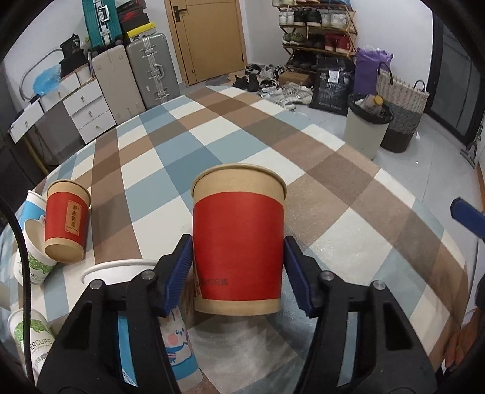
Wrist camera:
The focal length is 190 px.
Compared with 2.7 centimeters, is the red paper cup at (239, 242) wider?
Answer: Yes
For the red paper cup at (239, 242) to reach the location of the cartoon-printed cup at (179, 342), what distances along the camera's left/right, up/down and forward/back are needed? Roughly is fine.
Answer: Left 3 centimeters; down 6 centimeters; back 2 centimeters
